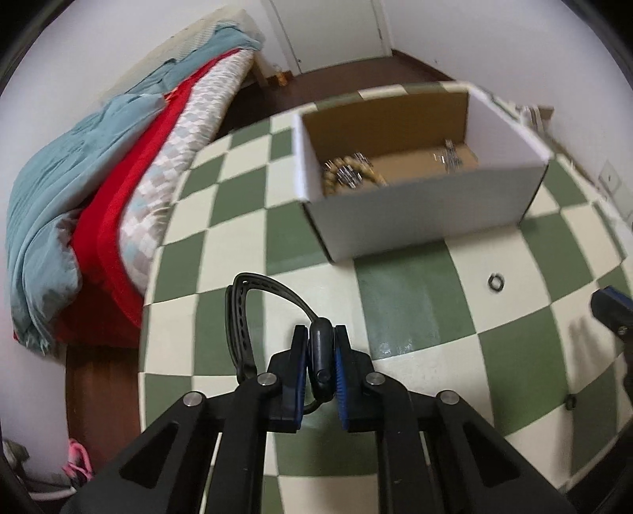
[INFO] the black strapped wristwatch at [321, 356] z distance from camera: 9.1 centimeters
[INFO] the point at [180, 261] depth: 23.8 centimeters
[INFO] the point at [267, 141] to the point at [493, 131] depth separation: 15.7 centimeters
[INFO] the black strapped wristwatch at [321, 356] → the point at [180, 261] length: 21.7 centimeters
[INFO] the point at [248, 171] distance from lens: 27.7 centimeters
